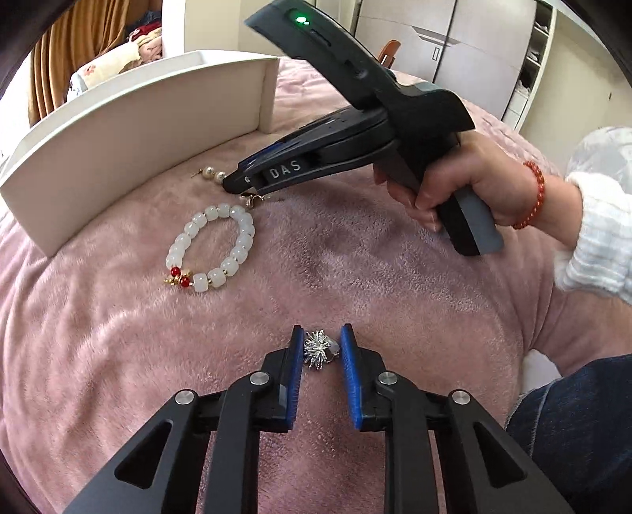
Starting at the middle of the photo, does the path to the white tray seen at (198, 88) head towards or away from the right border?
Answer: Away from.
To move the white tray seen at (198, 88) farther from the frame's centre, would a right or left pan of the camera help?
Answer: Right.
